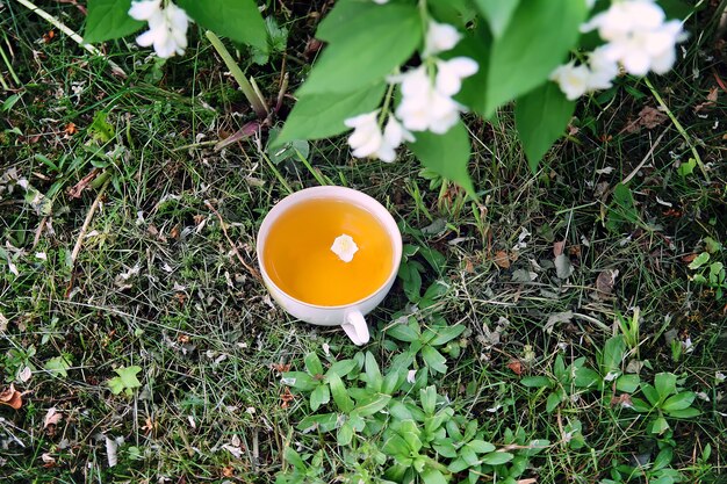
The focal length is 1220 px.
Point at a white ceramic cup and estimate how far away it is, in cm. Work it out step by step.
Location: (333, 311)
Edges: (321, 187), (354, 344)
Apparent span = sqrt((354 - 321)^2 + (344 - 187)^2) = 160 px
Actual span ≈ 10.7 cm
Distance = focal length * actual span / apparent span = 1220 * 10.7 / 160 = 81.6 cm
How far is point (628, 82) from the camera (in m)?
0.912
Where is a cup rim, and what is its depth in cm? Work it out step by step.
Location: (332, 194)
Edges: (258, 229), (402, 242)
Apparent span = sqrt((402 - 258)^2 + (242 - 229)^2) = 145 px
Actual span ≈ 9.8 cm
Distance = focal length * actual span / apparent span = 1220 * 9.8 / 145 = 82.5 cm
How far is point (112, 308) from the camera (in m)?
0.859
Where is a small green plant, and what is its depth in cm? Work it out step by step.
Location: (427, 340)
Edges: (387, 331), (458, 348)
Apparent span = sqrt((458 - 387)^2 + (348 - 331)^2) = 73 px
Actual span ≈ 5.0 cm
Distance = focal length * actual span / apparent span = 1220 * 5.0 / 73 = 83.6 cm
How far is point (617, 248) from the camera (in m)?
0.881
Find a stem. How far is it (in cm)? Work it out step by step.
Location: (678, 129)
Edges: (646, 78), (708, 182)
Apparent span = sqrt((708 - 646)^2 + (182 - 78)^2) = 121 px
Actual span ≈ 8.9 cm
Distance = focal length * actual span / apparent span = 1220 * 8.9 / 121 = 89.7 cm
